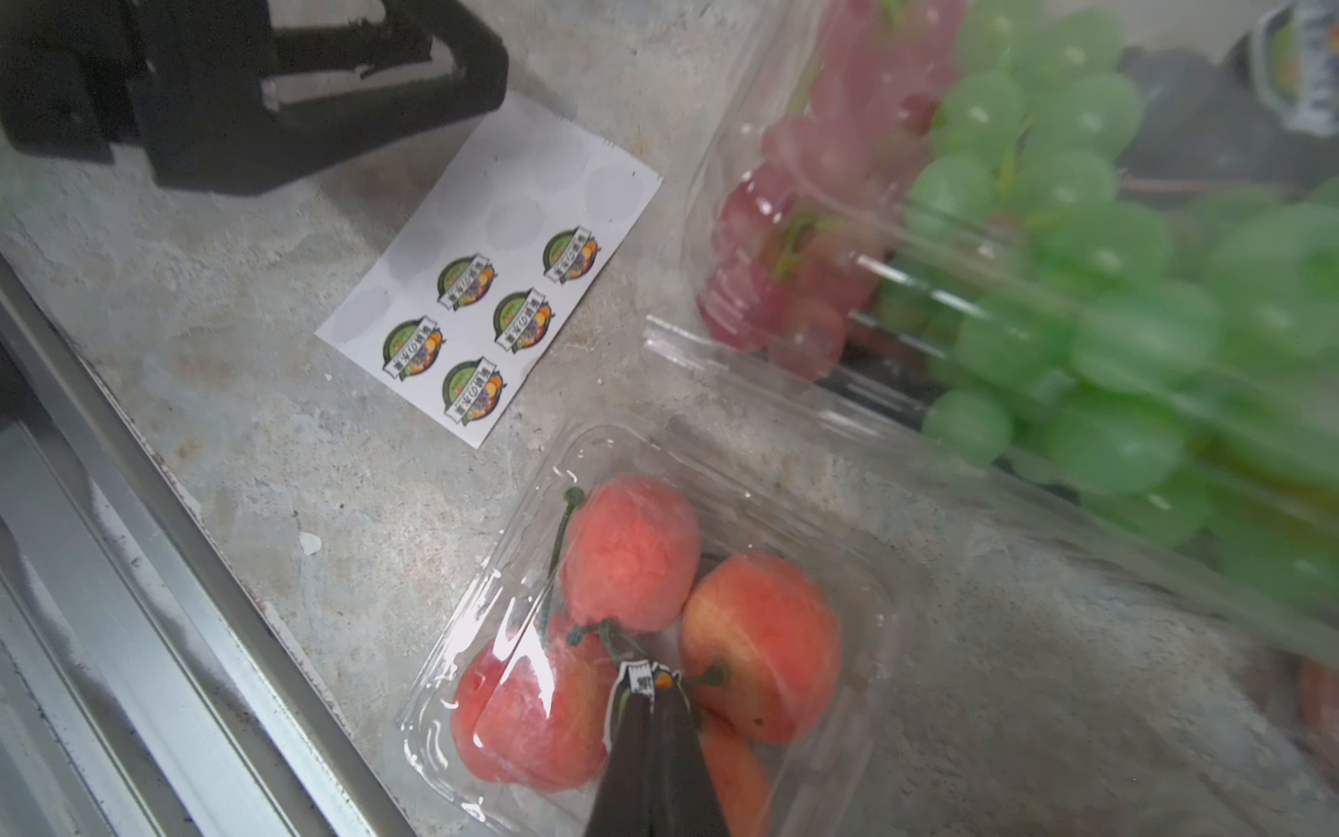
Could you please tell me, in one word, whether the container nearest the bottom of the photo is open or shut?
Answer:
Shut
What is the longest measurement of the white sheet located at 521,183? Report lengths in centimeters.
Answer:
approx. 12.1 cm
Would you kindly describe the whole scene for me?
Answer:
A mottled grey surface holds a clear plastic container of round red-orange fruit and a larger clear container of red and green grapes, which looks blurred. A white sheet with five round fruit-themed stickers lies nearby. Black gripper-like parts come in from the top left and the bottom, and metal rails run along the lower left.
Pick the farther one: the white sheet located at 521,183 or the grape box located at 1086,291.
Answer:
the white sheet
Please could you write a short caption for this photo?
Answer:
Fruit in clear plastic containers beside a sheet of round stickers on a grey surface.
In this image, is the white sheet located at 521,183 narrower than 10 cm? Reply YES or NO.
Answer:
YES
